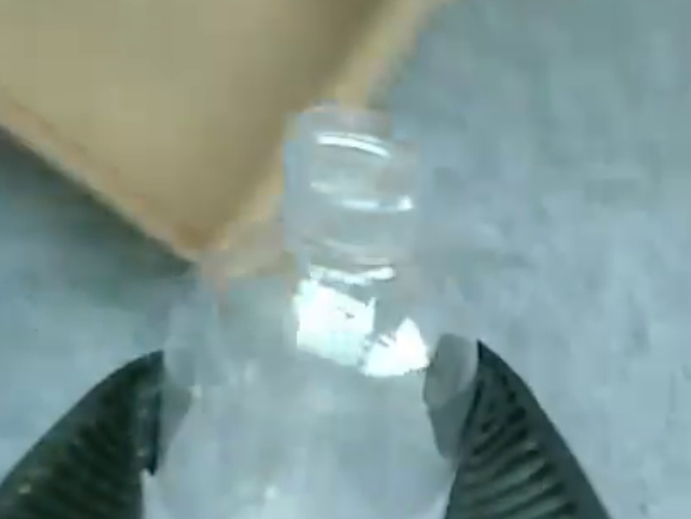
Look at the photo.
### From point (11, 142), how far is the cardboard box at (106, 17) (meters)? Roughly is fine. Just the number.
0.04

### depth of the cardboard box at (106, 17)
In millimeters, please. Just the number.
217

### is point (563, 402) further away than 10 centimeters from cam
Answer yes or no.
yes

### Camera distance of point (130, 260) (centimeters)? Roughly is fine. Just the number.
22

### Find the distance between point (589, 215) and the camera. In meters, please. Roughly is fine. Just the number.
0.25

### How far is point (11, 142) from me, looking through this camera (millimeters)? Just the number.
214

